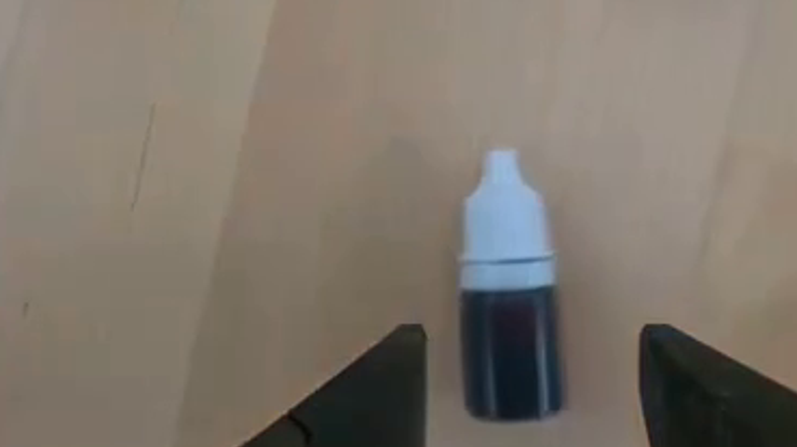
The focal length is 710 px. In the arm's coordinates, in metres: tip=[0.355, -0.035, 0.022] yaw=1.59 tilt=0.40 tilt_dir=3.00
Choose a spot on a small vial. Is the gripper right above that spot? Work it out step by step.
Small vial: at (510, 353)
Spot straight below the gripper: (511, 353)
Gap right in the picture ≈ 0.000 m
Gap up in the picture ≈ 0.000 m
Picture right, in the arm's axes = (cos(yaw), sin(yaw)) = (cos(1.59), sin(1.59)) = (-0.019, 1.000)
Picture up, in the arm's axes = (-sin(yaw), cos(yaw)) = (-1.000, -0.019)
Move = gap right × picture right + gap up × picture up = 0.000 × (-0.019, 1.000) + 0.000 × (-1.000, -0.019) = (0.000, 0.000) m
Target = tip + move = (0.355, -0.035) + (0.000, 0.000) = (0.355, -0.035) m
Distance to move = √(0.000² + 0.000²) = 0.000 m
Lined up (within 0.02 m)? 0.000 < 0.02, so yes
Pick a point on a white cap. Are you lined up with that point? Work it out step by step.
White cap: at (506, 260)
Spot straight below the gripper: (511, 353)
Gap right in the picture ≈ -0.001 m
Gap up in the picture ≈ 0.016 m
Picture right, in the arm's axes = (cos(yaw), sin(yaw)) = (cos(1.59), sin(1.59)) = (-0.019, 1.000)
Picture up, in the arm's axes = (-sin(yaw), cos(yaw)) = (-1.000, -0.019)
Move = gap right × picture right + gap up × picture up = -0.001 × (-0.019, 1.000) + 0.016 × (-1.000, -0.019) = (-0.016, -0.001) m
Target = tip + move = (0.355, -0.035) + (-0.016, -0.001) = (0.339, -0.036) m
Distance to move = √((-0.016)² + (-0.001)²) = 0.016 m
Lined up (within 0.02 m)? 0.016 < 0.02, so yes
